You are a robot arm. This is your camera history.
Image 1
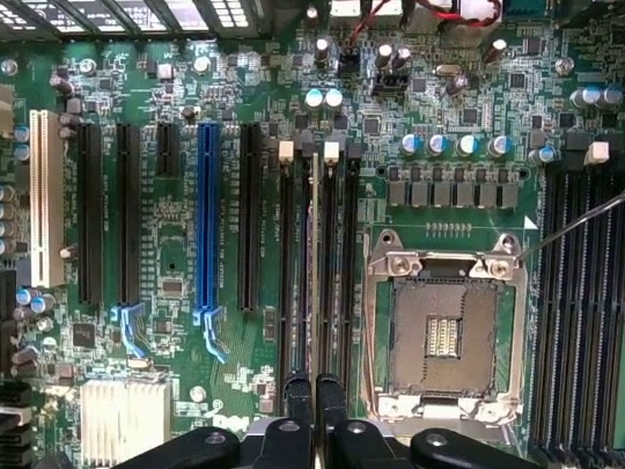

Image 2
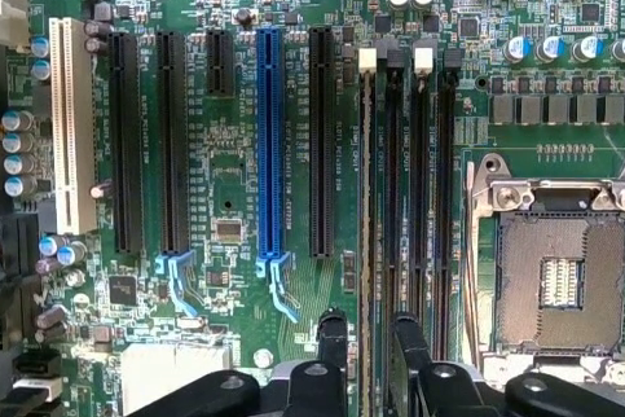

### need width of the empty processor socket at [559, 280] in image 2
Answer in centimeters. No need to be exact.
5 cm

